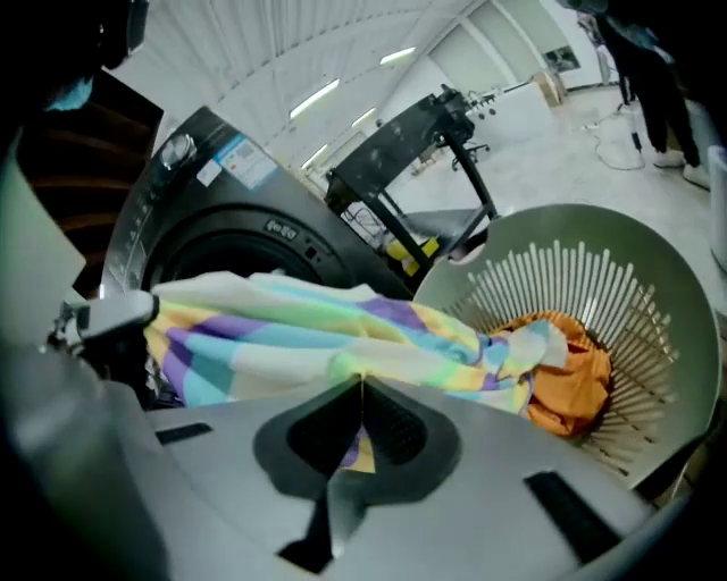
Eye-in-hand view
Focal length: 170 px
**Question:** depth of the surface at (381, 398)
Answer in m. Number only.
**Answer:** 0.082

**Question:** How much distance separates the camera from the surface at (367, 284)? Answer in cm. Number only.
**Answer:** 35.8

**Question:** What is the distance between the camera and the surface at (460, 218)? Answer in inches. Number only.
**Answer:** 28.4

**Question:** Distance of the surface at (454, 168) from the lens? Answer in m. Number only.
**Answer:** 2.208

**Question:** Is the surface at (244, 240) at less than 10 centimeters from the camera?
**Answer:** Nope.

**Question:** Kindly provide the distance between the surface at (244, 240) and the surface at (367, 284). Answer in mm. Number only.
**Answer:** 249

